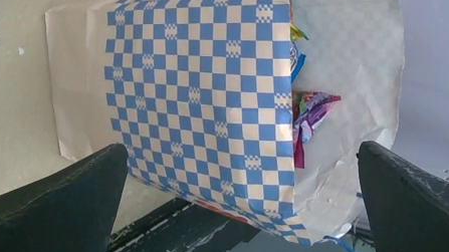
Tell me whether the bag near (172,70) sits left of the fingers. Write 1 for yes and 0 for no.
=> 1
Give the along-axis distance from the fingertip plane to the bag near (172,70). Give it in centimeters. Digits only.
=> 12.9
